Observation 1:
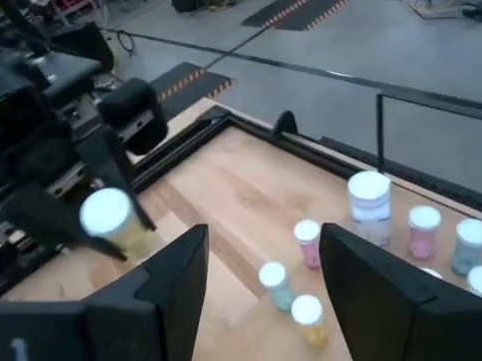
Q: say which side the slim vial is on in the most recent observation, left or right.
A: right
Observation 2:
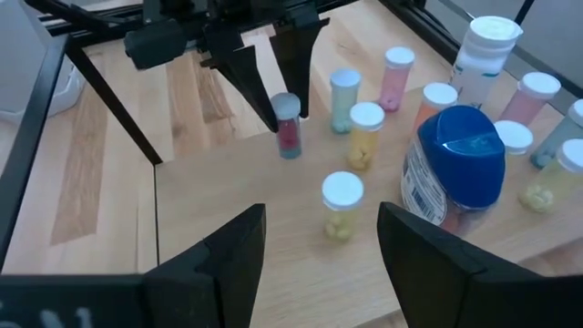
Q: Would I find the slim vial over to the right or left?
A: right
